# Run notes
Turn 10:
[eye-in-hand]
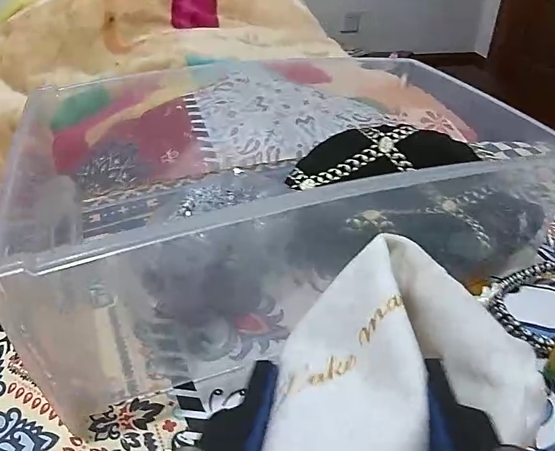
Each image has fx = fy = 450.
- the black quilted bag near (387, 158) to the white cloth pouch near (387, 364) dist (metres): 0.145
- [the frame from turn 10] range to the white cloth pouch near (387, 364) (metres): 0.099
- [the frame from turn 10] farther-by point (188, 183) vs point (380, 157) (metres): 0.056
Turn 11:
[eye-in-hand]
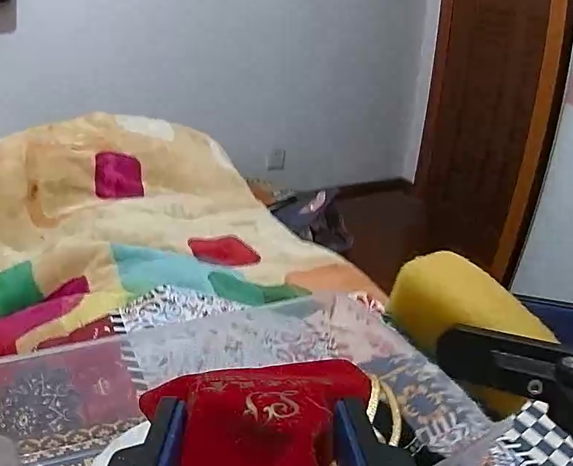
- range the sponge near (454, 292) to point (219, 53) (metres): 1.641
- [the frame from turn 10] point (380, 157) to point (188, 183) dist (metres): 0.123
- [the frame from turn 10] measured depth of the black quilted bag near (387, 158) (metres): 0.224
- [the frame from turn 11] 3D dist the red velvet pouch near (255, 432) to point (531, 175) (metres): 1.339
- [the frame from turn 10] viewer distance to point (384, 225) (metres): 0.152
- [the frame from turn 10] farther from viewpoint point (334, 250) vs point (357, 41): point (357, 41)
